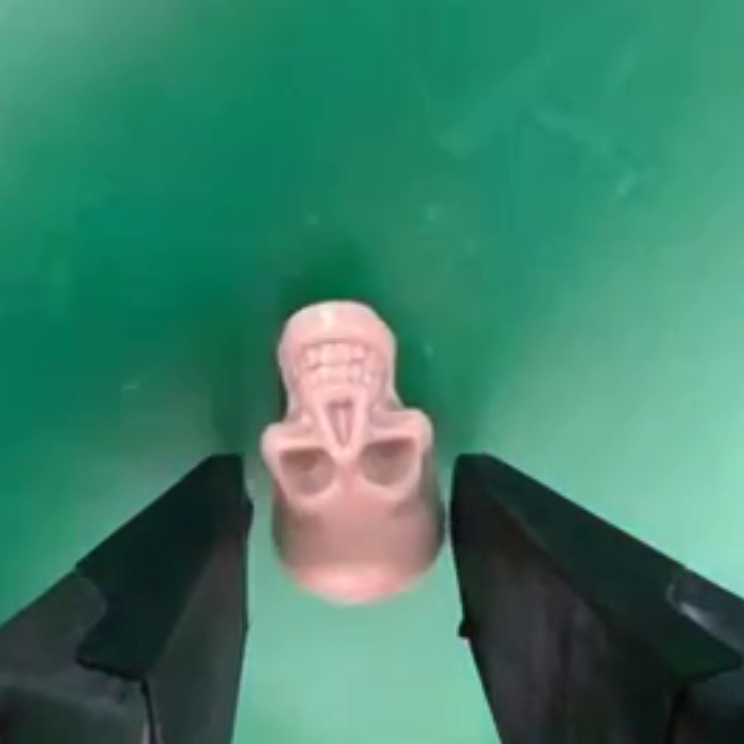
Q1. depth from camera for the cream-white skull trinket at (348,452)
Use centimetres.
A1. 9.9

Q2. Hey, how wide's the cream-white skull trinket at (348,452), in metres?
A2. 0.019

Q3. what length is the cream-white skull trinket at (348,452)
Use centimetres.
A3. 3.5

